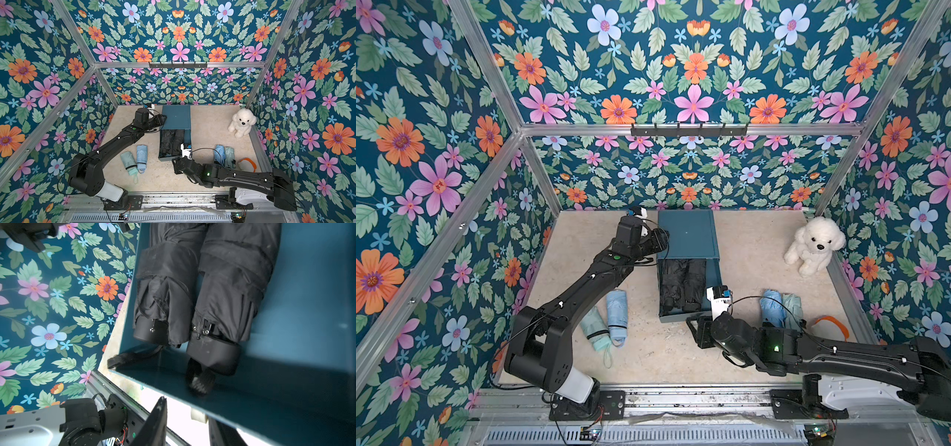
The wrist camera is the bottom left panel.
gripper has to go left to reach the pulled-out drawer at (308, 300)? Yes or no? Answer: No
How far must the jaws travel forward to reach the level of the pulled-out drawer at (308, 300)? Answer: 15 mm from the fingertips.
